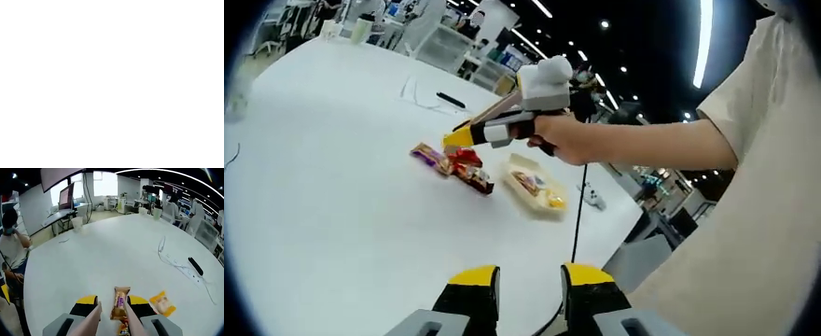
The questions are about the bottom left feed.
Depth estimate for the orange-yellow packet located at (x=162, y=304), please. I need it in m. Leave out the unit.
0.142
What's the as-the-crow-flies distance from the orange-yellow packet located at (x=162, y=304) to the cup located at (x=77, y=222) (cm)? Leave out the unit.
52.4
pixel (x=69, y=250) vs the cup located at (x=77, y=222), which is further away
cup located at (x=77, y=222)
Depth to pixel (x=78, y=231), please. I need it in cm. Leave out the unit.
46.5
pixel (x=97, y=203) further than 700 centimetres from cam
No
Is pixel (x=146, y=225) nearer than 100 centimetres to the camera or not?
Yes
